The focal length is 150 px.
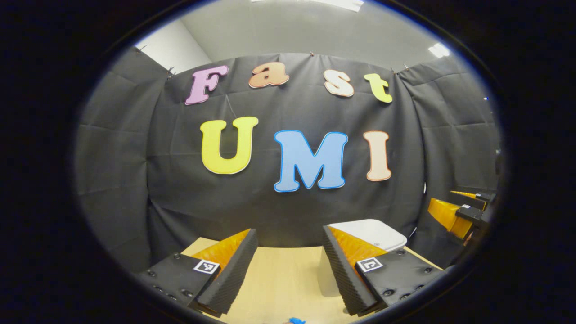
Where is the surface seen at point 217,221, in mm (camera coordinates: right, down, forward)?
(-378, 335, 654)

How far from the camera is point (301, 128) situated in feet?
2.284

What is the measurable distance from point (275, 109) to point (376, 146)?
61.3 centimetres

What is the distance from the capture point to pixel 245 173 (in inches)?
26.43

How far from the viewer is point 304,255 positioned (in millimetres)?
598

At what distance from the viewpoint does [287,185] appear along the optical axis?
66.8cm

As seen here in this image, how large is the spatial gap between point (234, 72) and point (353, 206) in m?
1.193

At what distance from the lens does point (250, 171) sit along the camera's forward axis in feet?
2.207

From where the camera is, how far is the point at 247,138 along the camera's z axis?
2.245 feet

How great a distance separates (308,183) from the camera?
26.56 inches

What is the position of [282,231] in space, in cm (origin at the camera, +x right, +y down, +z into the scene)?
(-2.6, 37.5, 66.0)

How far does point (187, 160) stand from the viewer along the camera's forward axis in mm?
662

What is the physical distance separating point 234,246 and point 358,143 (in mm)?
783

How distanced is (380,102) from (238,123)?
0.903 m

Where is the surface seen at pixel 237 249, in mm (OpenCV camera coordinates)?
(-39, 73, 90)

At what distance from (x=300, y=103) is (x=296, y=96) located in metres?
0.053

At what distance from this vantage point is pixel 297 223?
2.180 ft

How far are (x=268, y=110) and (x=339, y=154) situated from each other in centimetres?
44.9
